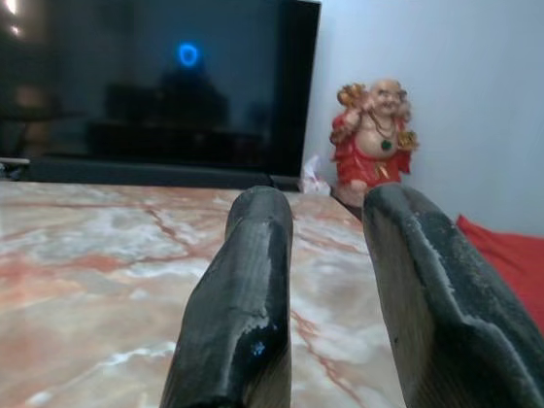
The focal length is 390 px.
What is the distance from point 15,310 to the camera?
35.2cm

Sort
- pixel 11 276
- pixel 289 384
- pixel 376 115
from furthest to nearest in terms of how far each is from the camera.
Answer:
1. pixel 376 115
2. pixel 11 276
3. pixel 289 384

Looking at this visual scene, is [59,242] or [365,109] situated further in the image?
[365,109]

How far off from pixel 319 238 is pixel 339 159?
77.7 centimetres

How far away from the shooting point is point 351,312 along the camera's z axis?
397 millimetres

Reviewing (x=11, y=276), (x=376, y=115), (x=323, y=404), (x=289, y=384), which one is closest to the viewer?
(x=289, y=384)

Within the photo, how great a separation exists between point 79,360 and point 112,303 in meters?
0.083

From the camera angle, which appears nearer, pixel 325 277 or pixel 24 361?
pixel 24 361

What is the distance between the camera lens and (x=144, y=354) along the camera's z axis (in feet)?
1.019

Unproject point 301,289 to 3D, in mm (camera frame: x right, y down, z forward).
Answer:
(33, 95, 429)

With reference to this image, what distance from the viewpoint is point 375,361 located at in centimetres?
32.8

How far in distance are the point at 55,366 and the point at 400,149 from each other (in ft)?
3.957

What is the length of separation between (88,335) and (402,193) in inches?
12.65

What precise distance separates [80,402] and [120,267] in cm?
20.2

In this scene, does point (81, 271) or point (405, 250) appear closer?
point (405, 250)

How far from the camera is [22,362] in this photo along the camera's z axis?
0.289 meters

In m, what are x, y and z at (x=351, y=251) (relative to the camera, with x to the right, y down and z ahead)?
(0.113, 0.067, 0.556)

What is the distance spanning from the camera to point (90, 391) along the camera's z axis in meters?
0.270

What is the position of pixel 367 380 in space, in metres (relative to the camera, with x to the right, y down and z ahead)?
(0.076, 0.139, 0.306)

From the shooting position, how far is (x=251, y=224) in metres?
0.074

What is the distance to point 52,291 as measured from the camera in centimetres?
38.7

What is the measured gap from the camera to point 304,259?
1.658 feet

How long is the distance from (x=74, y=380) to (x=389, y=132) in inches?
46.49
